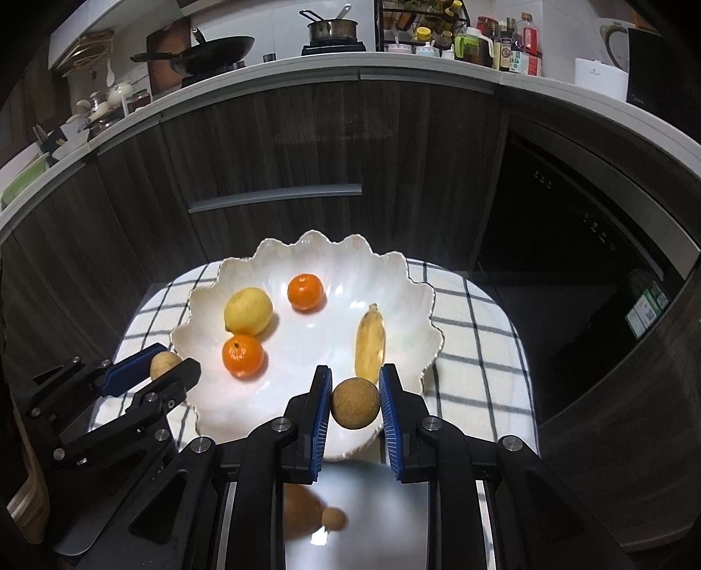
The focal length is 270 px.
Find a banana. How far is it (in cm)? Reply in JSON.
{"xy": [371, 329], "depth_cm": 28.9}
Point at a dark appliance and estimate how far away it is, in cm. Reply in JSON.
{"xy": [582, 260], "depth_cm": 36.1}
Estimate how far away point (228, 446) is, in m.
0.068
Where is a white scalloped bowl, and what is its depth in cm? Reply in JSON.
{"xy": [359, 278], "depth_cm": 34.8}
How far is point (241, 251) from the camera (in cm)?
90.2
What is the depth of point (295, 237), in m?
0.866
